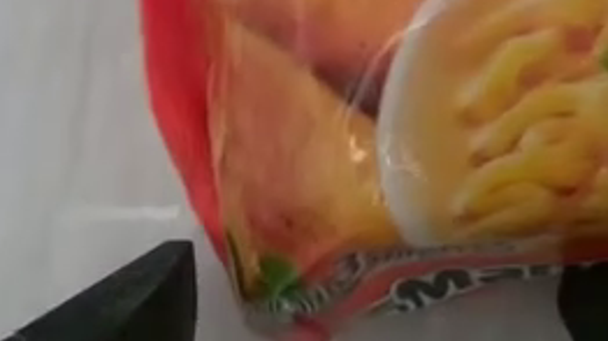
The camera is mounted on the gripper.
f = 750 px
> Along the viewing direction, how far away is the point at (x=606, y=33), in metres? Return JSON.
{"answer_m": 0.074}
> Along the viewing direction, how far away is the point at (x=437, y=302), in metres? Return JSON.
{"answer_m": 0.110}
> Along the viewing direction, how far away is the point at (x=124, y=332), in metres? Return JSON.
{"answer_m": 0.077}
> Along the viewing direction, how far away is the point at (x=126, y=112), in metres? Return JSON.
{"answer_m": 0.121}
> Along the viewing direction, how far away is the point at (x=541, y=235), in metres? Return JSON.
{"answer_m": 0.082}
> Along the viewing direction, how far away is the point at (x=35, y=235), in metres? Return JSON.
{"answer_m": 0.121}
